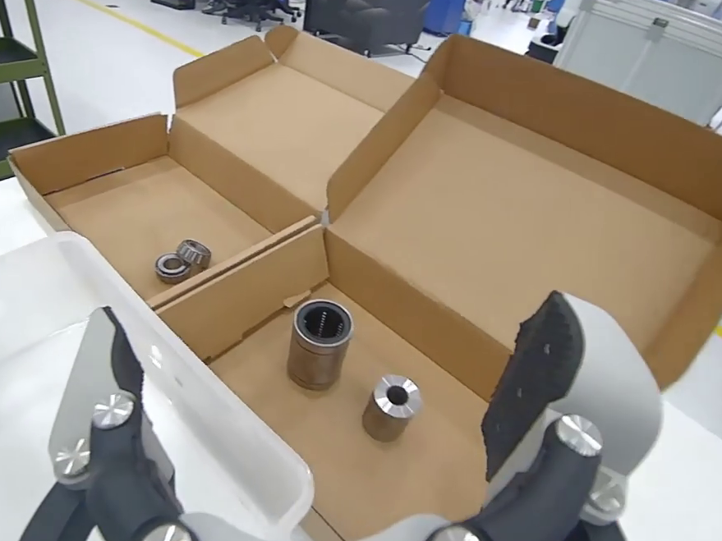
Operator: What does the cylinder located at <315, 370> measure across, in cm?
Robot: 5 centimeters.
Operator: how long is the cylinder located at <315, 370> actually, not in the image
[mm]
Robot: 82 millimeters.
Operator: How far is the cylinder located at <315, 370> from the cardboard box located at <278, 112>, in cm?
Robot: 40 centimeters.
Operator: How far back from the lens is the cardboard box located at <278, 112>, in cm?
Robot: 56 centimeters.
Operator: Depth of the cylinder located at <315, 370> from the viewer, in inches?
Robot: 13 inches.
